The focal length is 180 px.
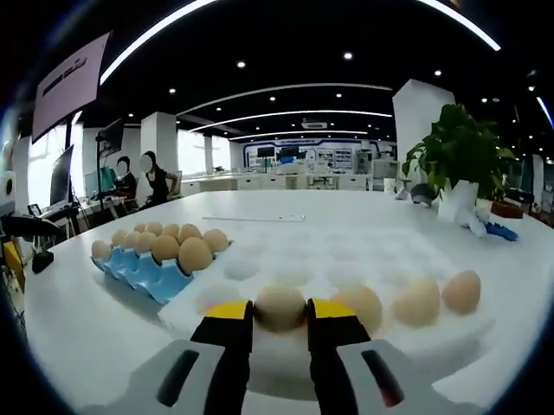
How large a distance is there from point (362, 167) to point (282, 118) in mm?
3702

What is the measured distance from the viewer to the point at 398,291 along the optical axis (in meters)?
0.125

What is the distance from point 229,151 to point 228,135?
2.008ft

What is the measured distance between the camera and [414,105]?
2120 mm

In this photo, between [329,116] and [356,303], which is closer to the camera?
[356,303]

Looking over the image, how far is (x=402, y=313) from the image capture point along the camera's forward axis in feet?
0.306

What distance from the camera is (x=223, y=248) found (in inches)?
9.35

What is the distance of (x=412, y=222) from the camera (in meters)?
0.401

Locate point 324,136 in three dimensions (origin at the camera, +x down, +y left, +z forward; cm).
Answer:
(-270.0, -151.5, 574.2)

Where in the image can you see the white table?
(286,207)

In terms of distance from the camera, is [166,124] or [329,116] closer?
[166,124]

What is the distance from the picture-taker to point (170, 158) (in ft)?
13.156

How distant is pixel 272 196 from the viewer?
35.18 inches

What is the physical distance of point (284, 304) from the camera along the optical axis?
0.349 ft

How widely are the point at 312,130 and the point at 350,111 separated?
1541 millimetres

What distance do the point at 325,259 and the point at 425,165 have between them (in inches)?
20.13

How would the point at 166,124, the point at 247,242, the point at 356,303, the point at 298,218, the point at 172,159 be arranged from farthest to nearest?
the point at 172,159
the point at 166,124
the point at 298,218
the point at 247,242
the point at 356,303

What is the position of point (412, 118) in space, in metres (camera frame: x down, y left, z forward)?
(-1.743, -2.382, 2.295)

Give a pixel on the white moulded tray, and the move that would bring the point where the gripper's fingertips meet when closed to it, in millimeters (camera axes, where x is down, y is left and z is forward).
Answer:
[346, 251], offset (-9, -73, 90)

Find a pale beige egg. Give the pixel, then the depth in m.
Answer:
(280, 308), 0.102 m

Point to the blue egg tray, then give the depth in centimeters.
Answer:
[143, 270], 17.7 centimeters
